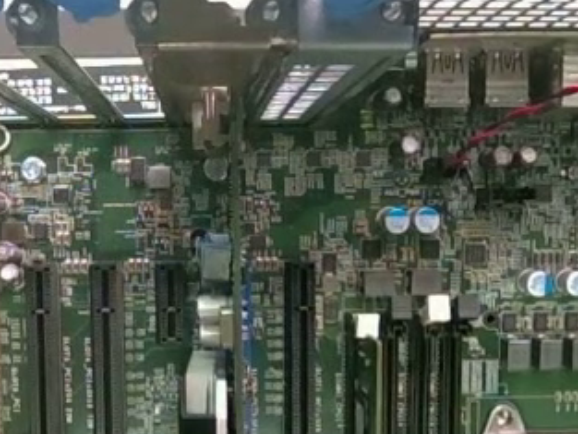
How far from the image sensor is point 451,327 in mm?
229

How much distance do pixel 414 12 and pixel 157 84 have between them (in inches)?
2.28

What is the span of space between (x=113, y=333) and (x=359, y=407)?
0.271ft

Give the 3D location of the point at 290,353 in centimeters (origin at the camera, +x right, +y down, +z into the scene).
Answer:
(0.0, 4.4, 23.2)

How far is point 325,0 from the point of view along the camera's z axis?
0.120 m

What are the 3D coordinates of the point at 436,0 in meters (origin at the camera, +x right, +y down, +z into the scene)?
(0.034, -0.050, 0.177)

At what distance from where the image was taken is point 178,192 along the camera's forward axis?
231 mm

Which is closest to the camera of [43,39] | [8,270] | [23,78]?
[43,39]

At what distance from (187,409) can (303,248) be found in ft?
0.276

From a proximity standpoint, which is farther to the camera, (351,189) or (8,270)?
(351,189)

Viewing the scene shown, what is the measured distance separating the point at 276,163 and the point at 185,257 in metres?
0.042

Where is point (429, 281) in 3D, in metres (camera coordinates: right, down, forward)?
(0.044, 0.021, 0.236)

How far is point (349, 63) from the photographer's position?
0.457 feet

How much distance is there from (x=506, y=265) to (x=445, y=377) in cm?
4.1

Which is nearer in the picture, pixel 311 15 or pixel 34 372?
pixel 311 15

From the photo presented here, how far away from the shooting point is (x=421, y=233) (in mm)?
239

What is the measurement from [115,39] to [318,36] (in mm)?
37

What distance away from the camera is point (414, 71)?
0.752 feet

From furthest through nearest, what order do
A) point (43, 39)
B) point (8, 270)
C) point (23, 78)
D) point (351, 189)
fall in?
point (351, 189) → point (8, 270) → point (23, 78) → point (43, 39)

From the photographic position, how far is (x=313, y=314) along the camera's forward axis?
0.232 meters

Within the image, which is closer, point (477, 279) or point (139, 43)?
point (139, 43)

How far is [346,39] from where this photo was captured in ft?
0.417

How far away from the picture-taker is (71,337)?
0.741 ft
